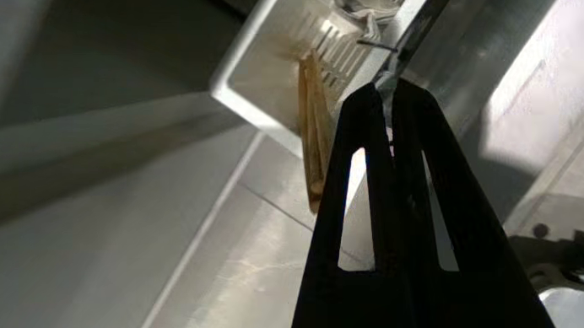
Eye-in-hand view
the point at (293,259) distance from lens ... 97.3 centimetres
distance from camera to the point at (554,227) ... 85.8 centimetres
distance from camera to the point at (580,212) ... 84.0 centimetres
